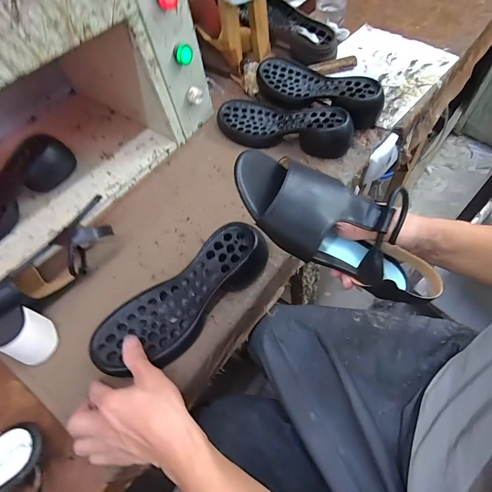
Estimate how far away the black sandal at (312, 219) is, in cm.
30.8
